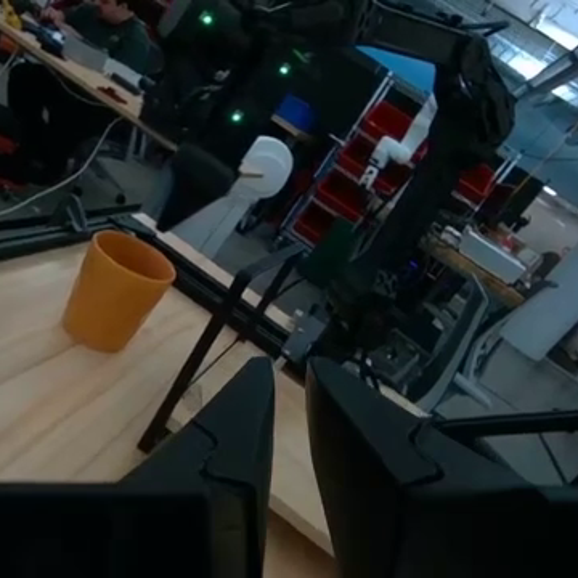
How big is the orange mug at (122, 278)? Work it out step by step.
Real size ≈ 12.0 cm
Opposite edges: (89, 345), (141, 241)
Size in pixels = √((141 - 89)² + (345 - 241)²) = 116 px
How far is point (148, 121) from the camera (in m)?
2.008
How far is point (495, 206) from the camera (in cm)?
339.2
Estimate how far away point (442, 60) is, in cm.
53.7
